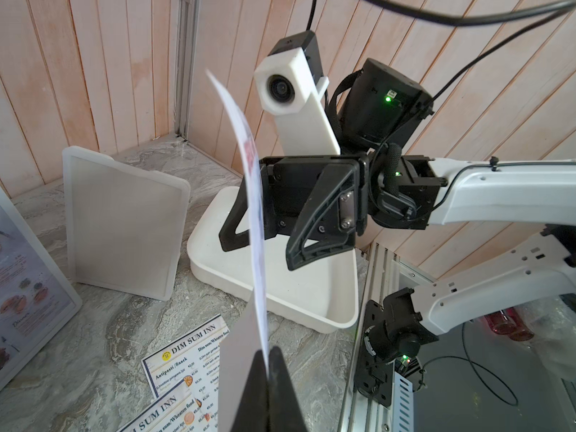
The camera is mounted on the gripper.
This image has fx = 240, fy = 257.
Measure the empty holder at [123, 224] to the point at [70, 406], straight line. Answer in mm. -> 229 mm.
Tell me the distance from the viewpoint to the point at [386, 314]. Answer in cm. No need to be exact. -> 47 cm.
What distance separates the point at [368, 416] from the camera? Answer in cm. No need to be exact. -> 42 cm.
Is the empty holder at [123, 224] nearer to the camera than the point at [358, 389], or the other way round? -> The empty holder at [123, 224].
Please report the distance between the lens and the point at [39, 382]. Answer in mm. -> 287 mm.
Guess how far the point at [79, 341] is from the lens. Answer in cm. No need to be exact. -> 33 cm.
